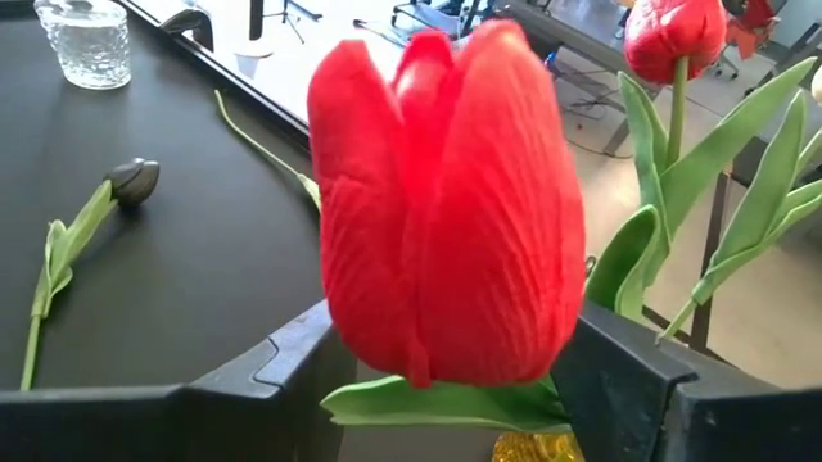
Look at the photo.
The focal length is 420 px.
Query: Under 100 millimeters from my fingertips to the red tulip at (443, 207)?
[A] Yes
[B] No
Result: [A]
